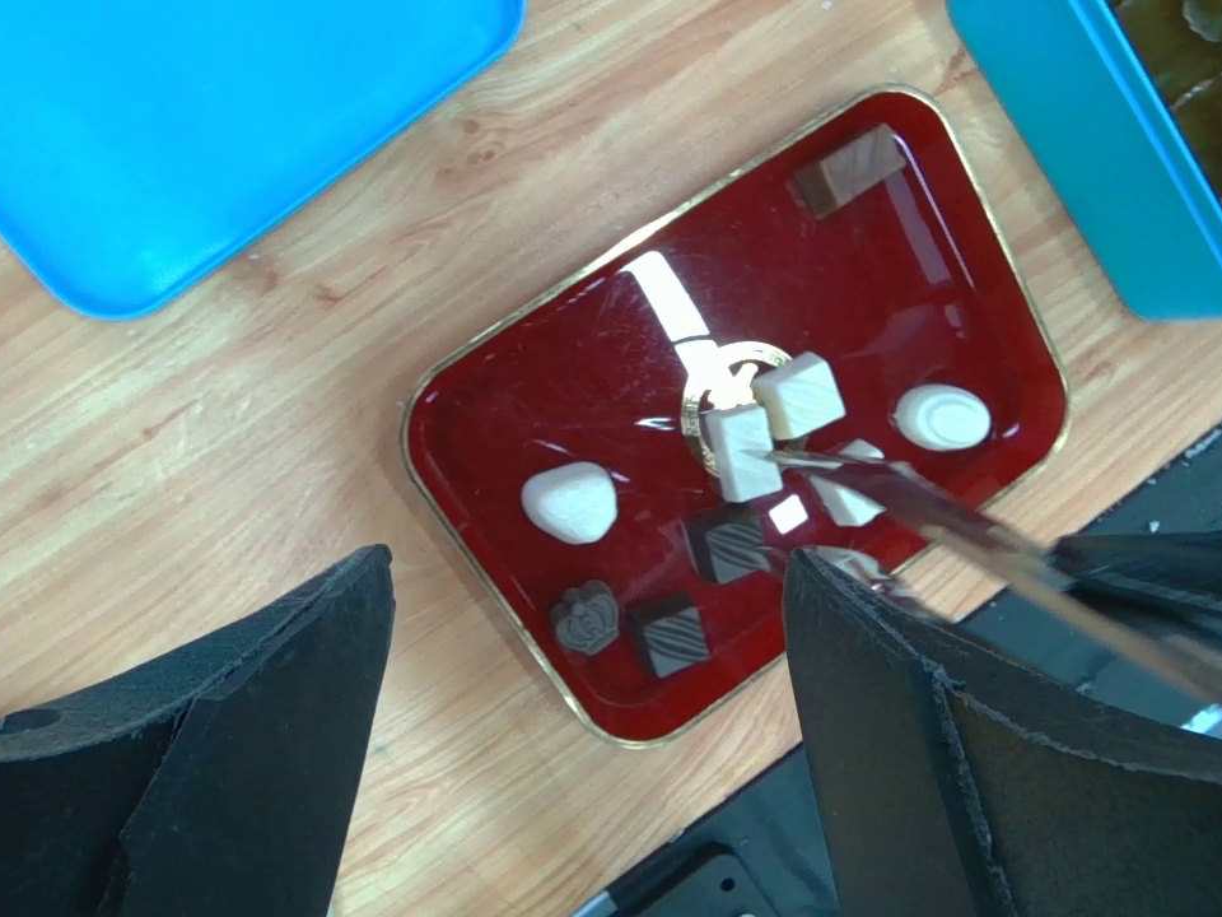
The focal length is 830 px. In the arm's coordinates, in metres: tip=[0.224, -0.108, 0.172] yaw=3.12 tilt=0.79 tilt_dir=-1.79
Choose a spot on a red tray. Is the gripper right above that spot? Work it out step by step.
Red tray: at (530, 382)
Going straight down, the gripper lands at: (501, 473)
Gap right in the image ≈ 0.010 m
Gap up in the image ≈ 0.034 m
Image right, in the arm's axes = (cos(yaw), sin(yaw)) = (cos(3.12), sin(3.12)) = (-1.000, 0.022)
Image up, in the arm's axes = (-sin(yaw), cos(yaw)) = (-0.022, -1.000)
Move = gap right · image right + gap up · image up = 0.010 · (-1.000, 0.022) + 0.034 · (-0.022, -1.000) = (-0.011, -0.034) m
Goal = tip + move = (0.224, -0.108) + (-0.011, -0.034) = (0.213, -0.142) m
Length of the move = √((-0.011)² + (-0.034)²) = 0.036 m
Lined up (within 0.02 m)? 0.036 ≥ 0.02, so no
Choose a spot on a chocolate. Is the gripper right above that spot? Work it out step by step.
Chocolate: at (568, 501)
Going straight down, the gripper lands at: (501, 473)
Gap right in the image ≈ 0.022 m
Gap up in the image ≈ -0.008 m
Image right, in the arm's axes = (cos(yaw), sin(yaw)) = (cos(3.12), sin(3.12)) = (-1.000, 0.022)
Image up, in the arm's axes = (-sin(yaw), cos(yaw)) = (-0.022, -1.000)
Move = gap right · image right + gap up · image up = 0.022 · (-1.000, 0.022) + (-0.008) · (-0.022, -1.000) = (-0.022, 0.008) m
Goal = tip + move = (0.224, -0.108) + (-0.022, 0.008) = (0.202, -0.100) m
Length of the move = √((-0.022)² + 0.008²) = 0.023 m
Lined up (within 0.02 m)? 0.023 ≥ 0.02, so no
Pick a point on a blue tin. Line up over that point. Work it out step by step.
Blue tin: at (1085, 172)
Going straight down, the gripper lands at: (501, 473)
Gap right in the image ≈ 0.229 m
Gap up in the image ≈ 0.120 m
Image right, in the arm's axes = (cos(yaw), sin(yaw)) = (cos(3.12), sin(3.12)) = (-1.000, 0.022)
Image up, in the arm's axes = (-sin(yaw), cos(yaw)) = (-0.022, -1.000)
Move = gap right · image right + gap up · image up = 0.229 · (-1.000, 0.022) + 0.120 · (-0.022, -1.000) = (-0.232, -0.115) m
Goal = tip + move = (0.224, -0.108) + (-0.232, -0.115) = (-0.008, -0.223) m
Length of the move = √((-0.232)² + (-0.115)²) = 0.259 m
Lined up to begin with (within 0.02 m)? 0.259 ≥ 0.02, so no
